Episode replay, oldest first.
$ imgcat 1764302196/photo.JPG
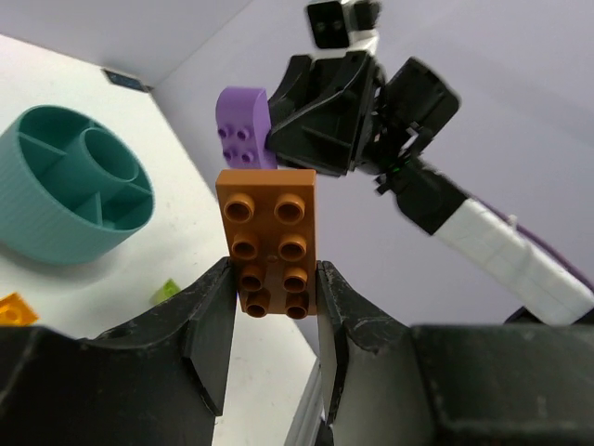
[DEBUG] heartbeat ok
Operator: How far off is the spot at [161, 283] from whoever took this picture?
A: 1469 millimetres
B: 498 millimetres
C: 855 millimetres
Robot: B
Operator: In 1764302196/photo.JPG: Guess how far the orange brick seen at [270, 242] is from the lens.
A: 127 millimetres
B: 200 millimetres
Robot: A
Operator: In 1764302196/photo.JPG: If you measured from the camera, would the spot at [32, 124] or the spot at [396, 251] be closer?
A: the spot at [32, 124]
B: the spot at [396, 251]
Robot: A
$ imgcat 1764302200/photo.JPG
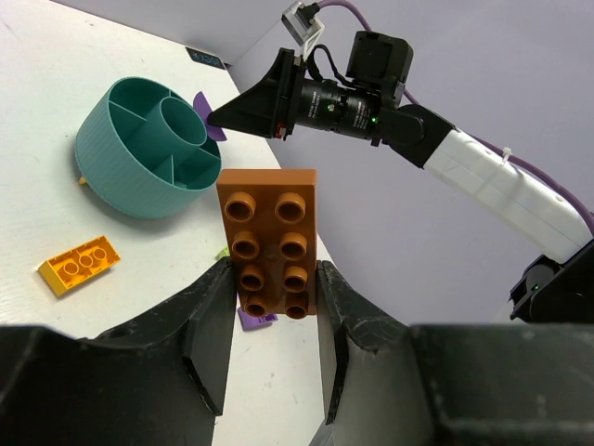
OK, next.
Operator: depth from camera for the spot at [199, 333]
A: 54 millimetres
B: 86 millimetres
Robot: B
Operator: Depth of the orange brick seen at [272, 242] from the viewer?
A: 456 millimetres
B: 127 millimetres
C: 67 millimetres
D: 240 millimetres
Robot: B
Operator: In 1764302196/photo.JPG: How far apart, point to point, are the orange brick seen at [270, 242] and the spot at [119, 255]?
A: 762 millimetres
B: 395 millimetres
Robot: B
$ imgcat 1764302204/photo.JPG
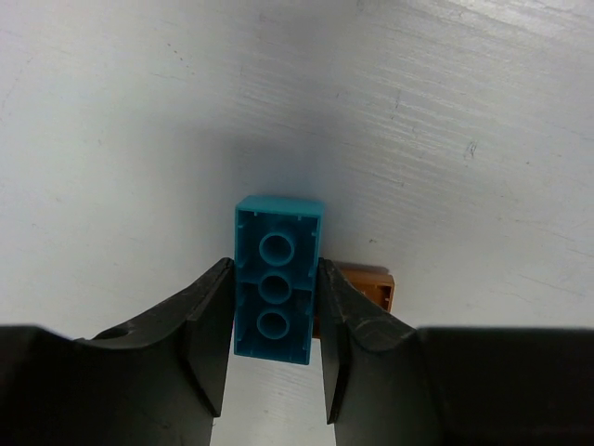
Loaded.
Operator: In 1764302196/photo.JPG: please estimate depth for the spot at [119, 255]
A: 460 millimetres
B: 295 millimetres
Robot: A
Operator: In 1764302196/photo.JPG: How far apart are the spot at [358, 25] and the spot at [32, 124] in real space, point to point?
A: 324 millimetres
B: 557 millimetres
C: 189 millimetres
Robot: A
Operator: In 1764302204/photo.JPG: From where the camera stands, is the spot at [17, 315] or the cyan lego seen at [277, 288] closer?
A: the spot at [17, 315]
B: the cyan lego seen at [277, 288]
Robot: B
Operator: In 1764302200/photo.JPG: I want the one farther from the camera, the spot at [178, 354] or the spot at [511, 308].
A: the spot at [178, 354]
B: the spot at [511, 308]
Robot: B
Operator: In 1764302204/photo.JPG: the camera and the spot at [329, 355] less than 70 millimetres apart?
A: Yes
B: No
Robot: B
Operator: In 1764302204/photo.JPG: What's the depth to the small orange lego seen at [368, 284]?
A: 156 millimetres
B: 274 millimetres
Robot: A
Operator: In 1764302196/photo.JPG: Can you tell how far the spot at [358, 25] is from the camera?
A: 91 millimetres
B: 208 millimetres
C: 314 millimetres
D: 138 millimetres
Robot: C
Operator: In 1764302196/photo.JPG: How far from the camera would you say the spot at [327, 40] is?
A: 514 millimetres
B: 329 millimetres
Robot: B
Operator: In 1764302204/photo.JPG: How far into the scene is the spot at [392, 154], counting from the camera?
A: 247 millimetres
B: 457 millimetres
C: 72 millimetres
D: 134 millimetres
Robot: D
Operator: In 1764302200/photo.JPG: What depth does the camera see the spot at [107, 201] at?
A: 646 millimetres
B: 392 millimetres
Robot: B
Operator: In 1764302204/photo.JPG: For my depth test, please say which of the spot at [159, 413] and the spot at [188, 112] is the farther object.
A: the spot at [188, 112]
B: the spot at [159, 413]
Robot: A
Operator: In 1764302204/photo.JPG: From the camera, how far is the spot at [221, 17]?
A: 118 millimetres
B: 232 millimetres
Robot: A
